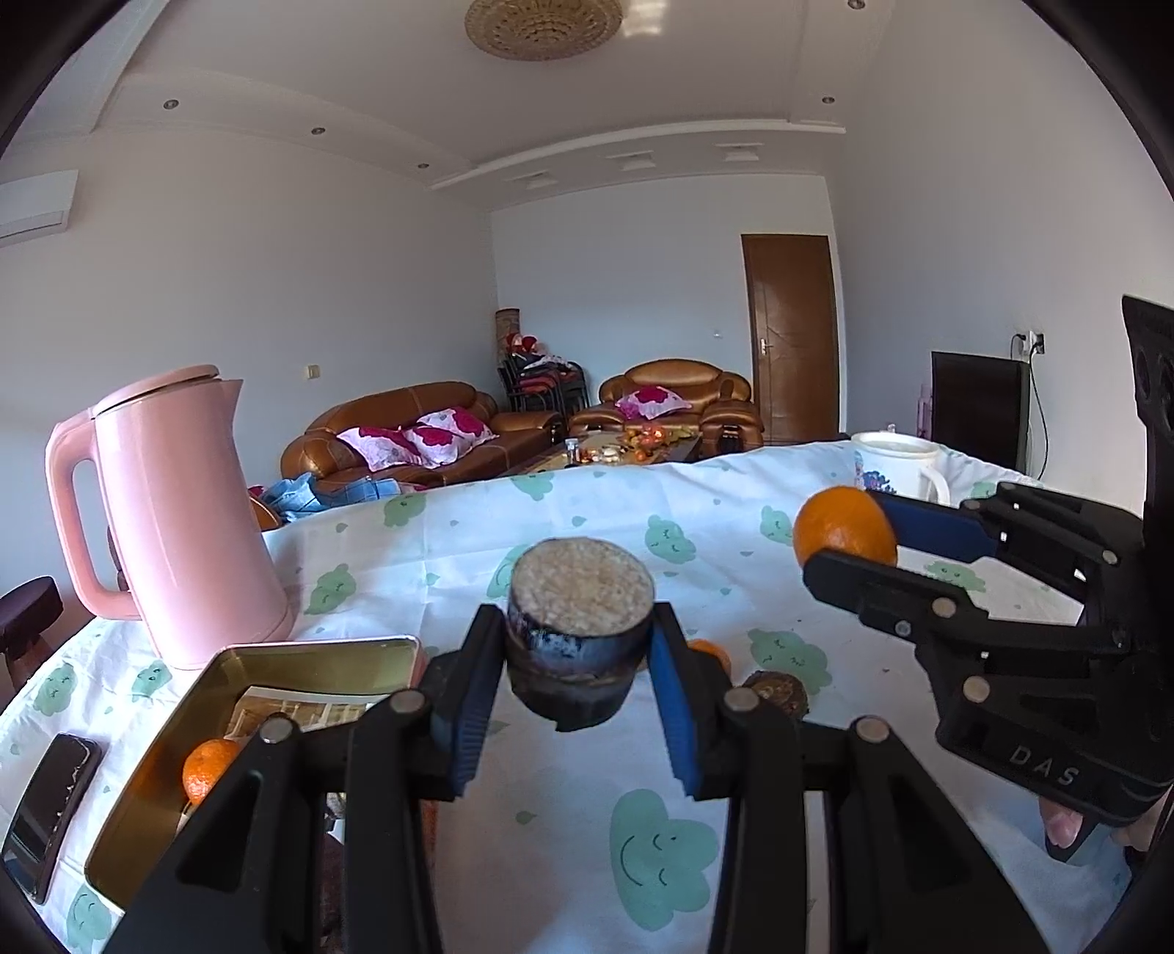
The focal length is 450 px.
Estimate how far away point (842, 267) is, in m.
3.240
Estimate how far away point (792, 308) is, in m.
3.628
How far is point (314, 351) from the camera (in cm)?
244.8
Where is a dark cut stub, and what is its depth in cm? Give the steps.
Position in the image: (580, 594)
Opposite edges: (507, 626), (647, 642)
Size in pixels = √((647 − 507)² + (642 − 626)²) = 141 px
True size ≈ 3.3 cm
Distance from the camera = focal length × true size / size in pixels = 450 × 3.3 / 141 = 10.5 cm
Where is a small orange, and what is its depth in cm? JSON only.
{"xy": [841, 518], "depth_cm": 12.4}
